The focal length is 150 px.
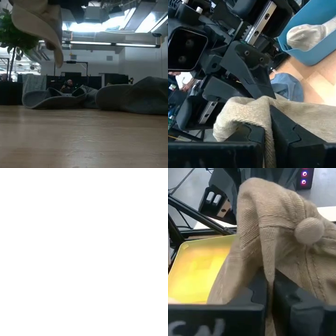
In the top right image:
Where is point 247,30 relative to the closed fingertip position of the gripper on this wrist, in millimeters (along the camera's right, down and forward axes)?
(-15, -79, 57)

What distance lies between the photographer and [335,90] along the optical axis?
414mm

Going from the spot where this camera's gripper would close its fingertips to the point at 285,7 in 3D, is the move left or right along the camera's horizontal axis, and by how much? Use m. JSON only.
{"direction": "right", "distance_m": 0.028}

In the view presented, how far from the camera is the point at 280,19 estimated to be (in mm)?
180

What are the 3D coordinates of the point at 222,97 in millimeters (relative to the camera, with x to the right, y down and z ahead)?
(-34, 16, 176)

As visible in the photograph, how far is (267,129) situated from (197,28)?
0.138 m

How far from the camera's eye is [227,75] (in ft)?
0.562

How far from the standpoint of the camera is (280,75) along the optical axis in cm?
50.4

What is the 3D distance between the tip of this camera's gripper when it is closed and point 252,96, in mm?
35

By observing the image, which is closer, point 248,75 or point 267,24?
point 248,75

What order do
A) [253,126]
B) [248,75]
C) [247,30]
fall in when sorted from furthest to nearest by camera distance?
[247,30] → [248,75] → [253,126]

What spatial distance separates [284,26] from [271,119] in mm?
139

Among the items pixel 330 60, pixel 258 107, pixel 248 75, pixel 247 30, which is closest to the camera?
pixel 258 107

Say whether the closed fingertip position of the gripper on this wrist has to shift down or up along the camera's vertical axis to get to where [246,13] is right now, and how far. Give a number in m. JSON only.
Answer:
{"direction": "up", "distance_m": 0.092}

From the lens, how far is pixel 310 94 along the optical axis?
0.474 m

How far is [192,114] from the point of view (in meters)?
0.197

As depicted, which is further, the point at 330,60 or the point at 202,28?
the point at 330,60

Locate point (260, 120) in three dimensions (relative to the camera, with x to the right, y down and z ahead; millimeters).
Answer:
(4, 19, 77)

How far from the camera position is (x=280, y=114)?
0.282 ft

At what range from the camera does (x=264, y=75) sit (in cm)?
16.2

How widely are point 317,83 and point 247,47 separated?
382mm

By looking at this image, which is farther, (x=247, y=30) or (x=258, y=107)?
(x=247, y=30)

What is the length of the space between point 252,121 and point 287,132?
1.9cm

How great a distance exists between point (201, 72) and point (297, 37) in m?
0.431

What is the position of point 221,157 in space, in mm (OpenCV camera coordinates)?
(-7, 17, 34)

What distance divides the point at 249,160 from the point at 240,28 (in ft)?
0.489

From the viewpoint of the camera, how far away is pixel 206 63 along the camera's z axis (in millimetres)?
168
